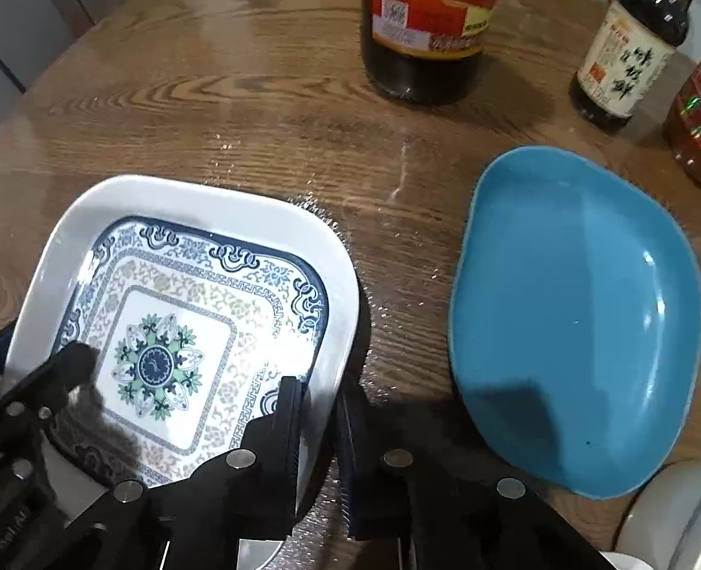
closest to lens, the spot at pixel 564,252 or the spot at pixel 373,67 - the spot at pixel 564,252
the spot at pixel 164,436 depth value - 4.9 in
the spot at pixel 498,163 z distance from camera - 5.3 in
